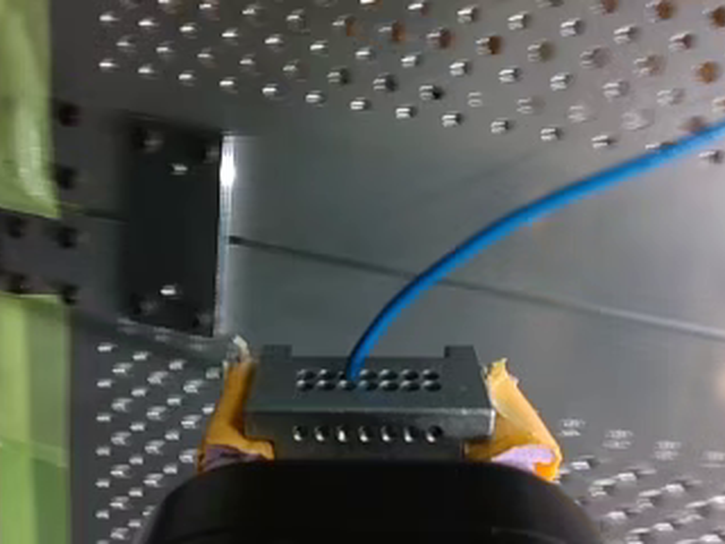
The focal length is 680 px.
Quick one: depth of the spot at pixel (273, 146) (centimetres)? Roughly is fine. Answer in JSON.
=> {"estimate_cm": 31}
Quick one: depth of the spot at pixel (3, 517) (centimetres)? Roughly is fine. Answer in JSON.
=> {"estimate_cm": 40}
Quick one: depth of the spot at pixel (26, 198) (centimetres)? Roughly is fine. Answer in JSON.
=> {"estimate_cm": 34}
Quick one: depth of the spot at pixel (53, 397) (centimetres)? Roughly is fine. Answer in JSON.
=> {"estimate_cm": 37}
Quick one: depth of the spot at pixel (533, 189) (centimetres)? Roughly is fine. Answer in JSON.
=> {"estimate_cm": 28}
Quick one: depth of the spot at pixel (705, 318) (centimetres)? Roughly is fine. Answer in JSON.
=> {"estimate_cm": 28}
